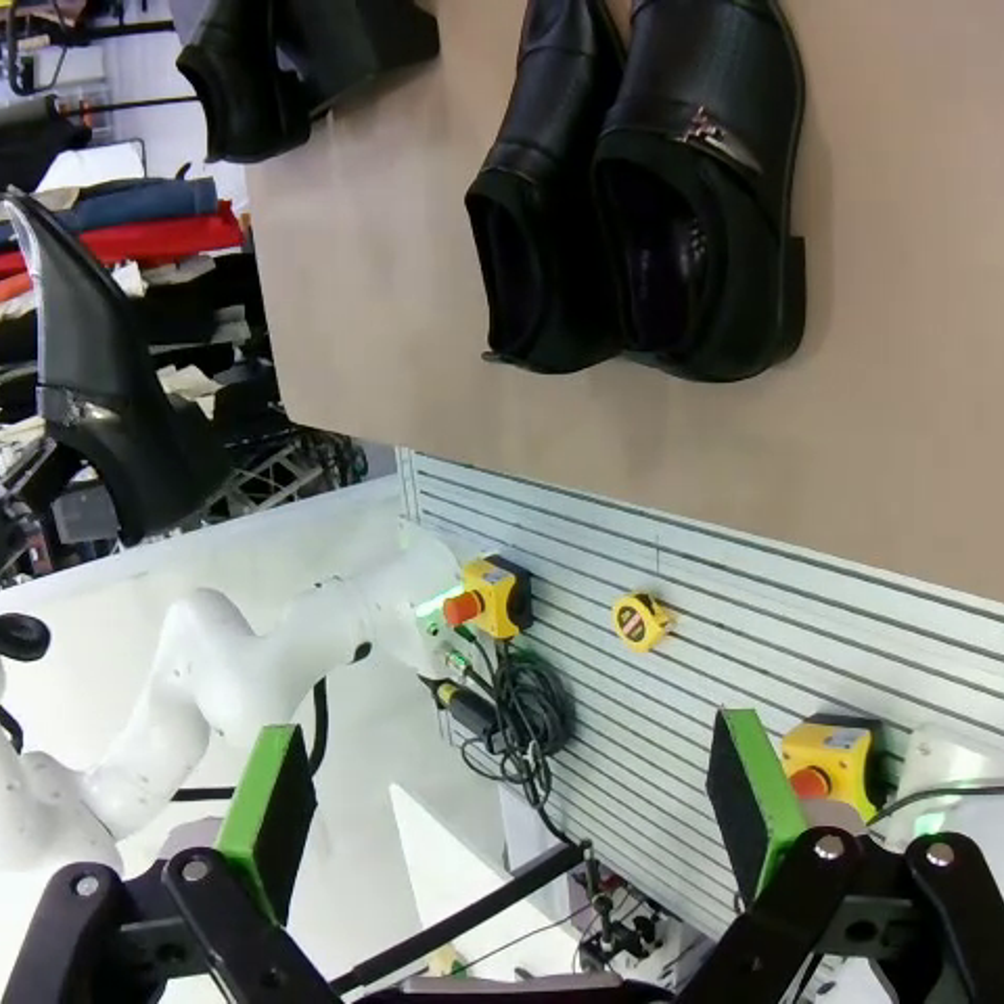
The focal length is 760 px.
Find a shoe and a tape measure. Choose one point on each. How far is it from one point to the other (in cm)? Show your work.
Shoe: pixel (695, 155), depth ≈ 31.7 cm
Tape measure: pixel (645, 622), depth ≈ 74.6 cm
Gap in the image plane ≈ 27.9 cm
Depth gap = 74.6 - 31.7 = 42.9 cm
Straight-line distance = √(gap in the image plane² + depth gap²) = √(27.9² + 42.9²) = 51.2 cm
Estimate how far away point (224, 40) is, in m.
0.552
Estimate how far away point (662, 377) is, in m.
0.487
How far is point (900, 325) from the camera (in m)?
0.339
